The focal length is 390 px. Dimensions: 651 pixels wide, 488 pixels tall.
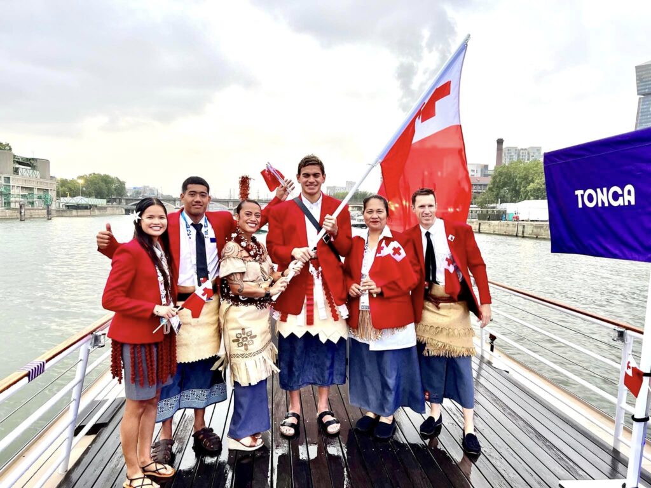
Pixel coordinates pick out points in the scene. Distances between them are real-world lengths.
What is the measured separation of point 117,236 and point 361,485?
3585cm

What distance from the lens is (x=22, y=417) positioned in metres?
6.89

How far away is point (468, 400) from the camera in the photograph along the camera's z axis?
2.68m

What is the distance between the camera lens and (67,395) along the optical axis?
270 inches

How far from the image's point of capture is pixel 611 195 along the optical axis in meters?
2.00

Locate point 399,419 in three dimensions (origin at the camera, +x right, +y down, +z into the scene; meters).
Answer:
(0.59, 1.38, 3.08)

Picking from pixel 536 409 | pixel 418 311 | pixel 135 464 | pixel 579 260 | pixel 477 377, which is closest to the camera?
pixel 135 464

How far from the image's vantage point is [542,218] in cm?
4312

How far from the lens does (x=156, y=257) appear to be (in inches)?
85.3

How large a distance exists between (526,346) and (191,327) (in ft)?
31.2

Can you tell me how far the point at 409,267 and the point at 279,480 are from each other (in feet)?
5.08

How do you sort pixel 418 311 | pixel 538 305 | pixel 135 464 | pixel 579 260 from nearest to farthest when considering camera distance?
pixel 135 464 < pixel 418 311 < pixel 538 305 < pixel 579 260

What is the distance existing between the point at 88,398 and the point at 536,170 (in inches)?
2445

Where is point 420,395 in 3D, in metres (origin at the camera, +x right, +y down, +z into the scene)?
(0.67, 1.07, 2.76)

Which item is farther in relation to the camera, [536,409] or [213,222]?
[536,409]

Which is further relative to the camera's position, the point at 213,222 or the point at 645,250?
the point at 213,222

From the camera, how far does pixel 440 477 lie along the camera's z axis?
2375 millimetres

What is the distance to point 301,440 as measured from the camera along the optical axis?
2.75 meters

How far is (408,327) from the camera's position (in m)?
2.70

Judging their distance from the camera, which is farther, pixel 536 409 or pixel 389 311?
pixel 536 409

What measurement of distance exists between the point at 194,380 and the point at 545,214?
46604mm

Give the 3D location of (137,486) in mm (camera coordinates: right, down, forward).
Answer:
(-1061, 1365, 2193)

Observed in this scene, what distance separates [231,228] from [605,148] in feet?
7.33
